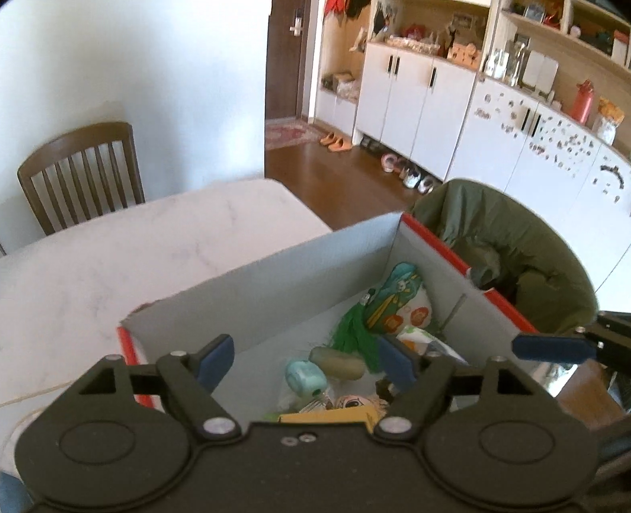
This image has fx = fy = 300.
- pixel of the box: (x=275, y=273)
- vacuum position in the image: No vacuum visible
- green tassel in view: True
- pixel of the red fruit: Not in the image
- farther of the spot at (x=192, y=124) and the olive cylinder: spot at (x=192, y=124)
